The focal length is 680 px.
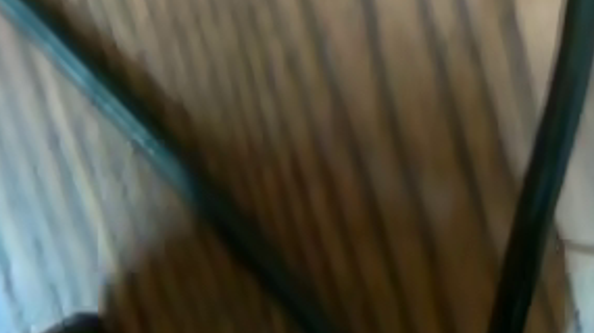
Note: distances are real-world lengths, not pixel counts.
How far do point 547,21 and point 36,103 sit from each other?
0.249ft

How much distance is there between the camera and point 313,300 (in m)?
0.104

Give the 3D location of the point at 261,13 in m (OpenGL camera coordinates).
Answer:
(-0.005, 0.022, -0.098)

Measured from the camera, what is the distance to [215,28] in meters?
0.098

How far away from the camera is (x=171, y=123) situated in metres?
0.100

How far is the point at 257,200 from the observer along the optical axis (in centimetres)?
10.2

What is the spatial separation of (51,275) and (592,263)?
0.273 feet

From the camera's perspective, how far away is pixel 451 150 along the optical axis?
0.102 m

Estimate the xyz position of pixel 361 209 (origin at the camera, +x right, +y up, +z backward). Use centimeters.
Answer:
(1.0, -0.6, -10.3)

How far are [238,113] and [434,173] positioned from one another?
3.1 cm

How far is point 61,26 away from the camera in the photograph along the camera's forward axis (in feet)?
0.317

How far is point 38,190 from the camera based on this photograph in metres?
0.101

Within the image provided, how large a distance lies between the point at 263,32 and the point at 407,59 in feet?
0.071

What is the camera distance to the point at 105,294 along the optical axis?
0.104 m

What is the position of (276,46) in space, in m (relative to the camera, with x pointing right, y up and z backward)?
(-0.003, 0.018, -0.099)

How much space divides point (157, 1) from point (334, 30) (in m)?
0.026

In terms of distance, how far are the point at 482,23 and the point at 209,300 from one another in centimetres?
5.8

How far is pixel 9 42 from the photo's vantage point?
98mm
